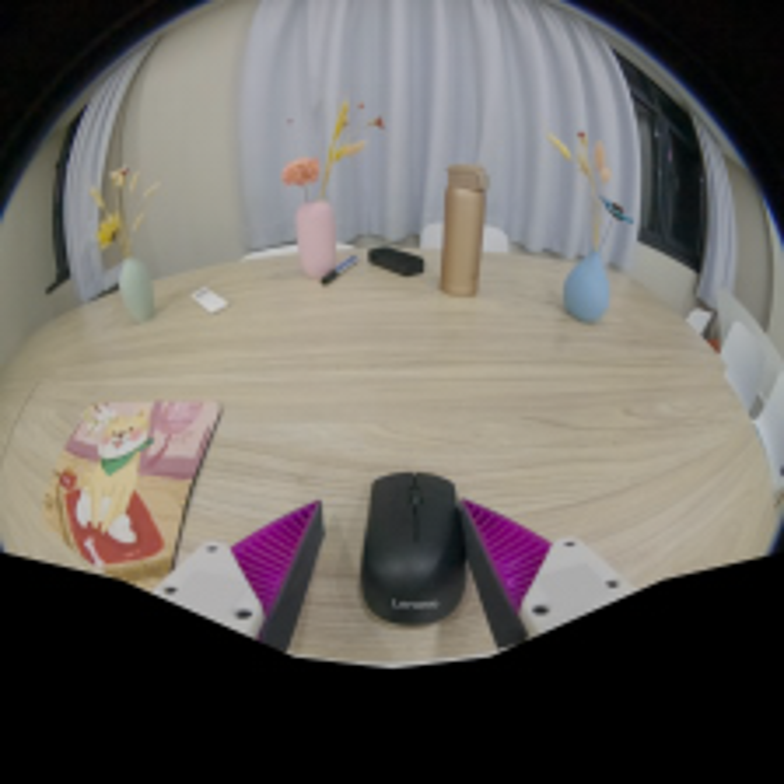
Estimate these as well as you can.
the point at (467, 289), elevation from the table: 16 millimetres
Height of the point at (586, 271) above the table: 92 millimetres
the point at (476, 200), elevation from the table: 164 millimetres
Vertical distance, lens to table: 194 millimetres
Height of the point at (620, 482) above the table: 0 millimetres
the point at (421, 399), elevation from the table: 0 millimetres
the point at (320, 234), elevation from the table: 89 millimetres
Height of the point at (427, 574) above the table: 54 millimetres
